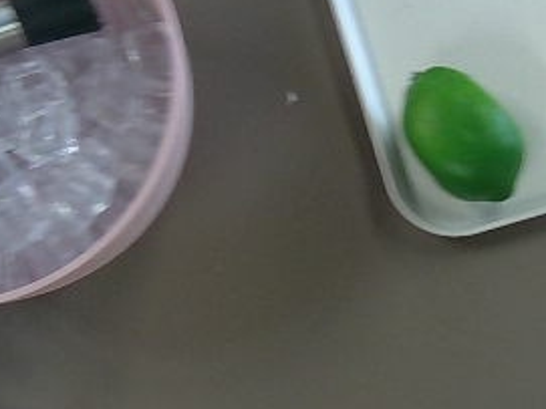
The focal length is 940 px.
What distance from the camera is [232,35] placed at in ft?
1.672

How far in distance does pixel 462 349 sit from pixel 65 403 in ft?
0.662

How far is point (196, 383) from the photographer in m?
0.474

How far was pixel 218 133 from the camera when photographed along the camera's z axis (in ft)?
1.637

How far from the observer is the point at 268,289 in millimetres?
475

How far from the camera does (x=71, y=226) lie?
1.421 feet

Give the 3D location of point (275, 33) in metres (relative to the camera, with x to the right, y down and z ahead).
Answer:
(0.002, -0.091, 0.505)

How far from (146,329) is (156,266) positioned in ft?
0.106

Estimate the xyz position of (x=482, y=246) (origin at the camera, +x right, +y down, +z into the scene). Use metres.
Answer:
(0.104, 0.021, 0.457)

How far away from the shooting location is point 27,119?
44.8 cm

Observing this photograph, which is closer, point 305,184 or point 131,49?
point 131,49

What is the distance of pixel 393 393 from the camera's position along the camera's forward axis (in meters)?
0.451

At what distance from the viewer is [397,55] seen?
19.03 inches

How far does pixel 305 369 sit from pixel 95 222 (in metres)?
0.123

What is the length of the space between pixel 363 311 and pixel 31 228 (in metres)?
0.160

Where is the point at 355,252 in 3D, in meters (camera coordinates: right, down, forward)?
(0.041, 0.024, 0.470)

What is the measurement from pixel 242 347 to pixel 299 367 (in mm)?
31

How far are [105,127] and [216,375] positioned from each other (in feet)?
0.435

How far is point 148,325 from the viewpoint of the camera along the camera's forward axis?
1.593 feet
